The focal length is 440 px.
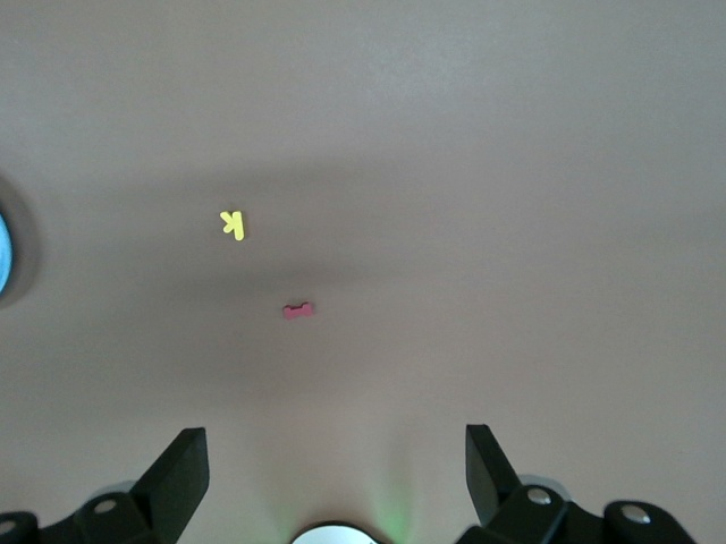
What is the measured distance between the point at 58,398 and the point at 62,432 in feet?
0.183

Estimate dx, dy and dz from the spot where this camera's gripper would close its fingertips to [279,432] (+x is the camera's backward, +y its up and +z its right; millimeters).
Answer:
(-442, -160, -108)

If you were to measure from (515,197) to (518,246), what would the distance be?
0.060 metres

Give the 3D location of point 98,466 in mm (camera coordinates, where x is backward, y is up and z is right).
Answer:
(-617, -274, -380)

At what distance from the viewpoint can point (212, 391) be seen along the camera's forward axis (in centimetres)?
58.0

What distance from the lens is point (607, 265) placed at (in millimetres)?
536

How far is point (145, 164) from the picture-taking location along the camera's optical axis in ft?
1.568

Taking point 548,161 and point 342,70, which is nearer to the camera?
point 342,70

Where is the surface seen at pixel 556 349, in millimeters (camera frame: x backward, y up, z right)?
(-574, -100, 251)

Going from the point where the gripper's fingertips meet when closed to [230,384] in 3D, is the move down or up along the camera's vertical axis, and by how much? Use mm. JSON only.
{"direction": "down", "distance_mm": 87}

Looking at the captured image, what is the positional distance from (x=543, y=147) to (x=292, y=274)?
0.322 meters

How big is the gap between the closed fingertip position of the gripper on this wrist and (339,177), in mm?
366

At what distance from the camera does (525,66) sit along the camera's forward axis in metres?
0.456

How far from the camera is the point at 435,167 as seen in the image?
0.489m

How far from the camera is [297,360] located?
56.8 cm

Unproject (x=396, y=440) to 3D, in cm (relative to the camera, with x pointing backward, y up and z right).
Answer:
(-61.7, -23.5, 4.4)

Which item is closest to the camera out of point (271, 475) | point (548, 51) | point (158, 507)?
point (158, 507)

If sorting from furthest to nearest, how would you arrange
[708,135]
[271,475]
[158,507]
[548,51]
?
[271,475] → [708,135] → [548,51] → [158,507]

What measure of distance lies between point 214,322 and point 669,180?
0.566 metres

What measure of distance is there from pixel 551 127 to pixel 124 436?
67.4 centimetres

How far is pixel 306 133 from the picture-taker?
1.549ft

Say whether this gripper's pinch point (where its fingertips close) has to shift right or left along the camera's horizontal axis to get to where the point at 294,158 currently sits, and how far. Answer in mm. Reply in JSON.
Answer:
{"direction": "left", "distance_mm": 67}

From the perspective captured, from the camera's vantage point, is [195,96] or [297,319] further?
[297,319]

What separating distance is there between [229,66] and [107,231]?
0.235 meters

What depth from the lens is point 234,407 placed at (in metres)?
0.590

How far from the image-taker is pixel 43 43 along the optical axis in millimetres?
435

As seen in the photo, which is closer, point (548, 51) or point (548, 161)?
point (548, 51)
